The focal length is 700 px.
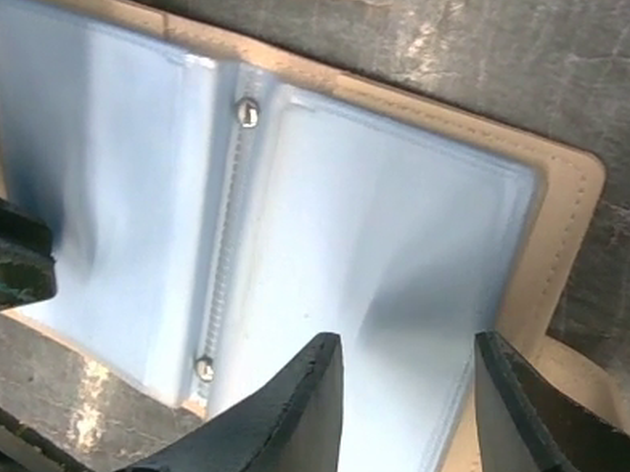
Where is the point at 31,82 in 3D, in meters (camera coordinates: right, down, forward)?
(-0.070, -0.038, 0.187)

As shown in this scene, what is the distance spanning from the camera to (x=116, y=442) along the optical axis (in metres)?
0.23

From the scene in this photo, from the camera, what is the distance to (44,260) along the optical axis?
0.19m

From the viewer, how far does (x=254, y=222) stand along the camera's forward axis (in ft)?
0.55

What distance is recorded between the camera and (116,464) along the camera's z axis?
0.23 m

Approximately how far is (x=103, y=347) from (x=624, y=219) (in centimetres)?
14.7

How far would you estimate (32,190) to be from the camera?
199mm

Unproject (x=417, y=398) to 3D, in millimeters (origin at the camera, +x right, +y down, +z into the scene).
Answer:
(24, 39, 161)

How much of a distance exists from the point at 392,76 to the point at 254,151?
3.6 centimetres

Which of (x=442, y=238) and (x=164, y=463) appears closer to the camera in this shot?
(x=164, y=463)

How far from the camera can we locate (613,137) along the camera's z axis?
0.421 feet

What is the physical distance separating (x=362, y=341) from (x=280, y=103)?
0.188ft

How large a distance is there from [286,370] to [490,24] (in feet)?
0.25

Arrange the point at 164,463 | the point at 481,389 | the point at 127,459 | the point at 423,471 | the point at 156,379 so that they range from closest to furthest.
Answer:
the point at 164,463, the point at 481,389, the point at 423,471, the point at 156,379, the point at 127,459

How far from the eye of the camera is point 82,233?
0.20m

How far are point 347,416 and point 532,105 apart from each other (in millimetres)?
88

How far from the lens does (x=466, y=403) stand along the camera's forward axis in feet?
0.51

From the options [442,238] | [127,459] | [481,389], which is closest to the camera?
[481,389]

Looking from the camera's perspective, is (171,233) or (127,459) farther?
(127,459)

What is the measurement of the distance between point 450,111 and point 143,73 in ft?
0.24

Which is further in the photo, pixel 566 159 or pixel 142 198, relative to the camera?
pixel 142 198

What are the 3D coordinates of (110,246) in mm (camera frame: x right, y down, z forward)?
(-53, 3, 192)

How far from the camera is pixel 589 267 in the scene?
13.8cm
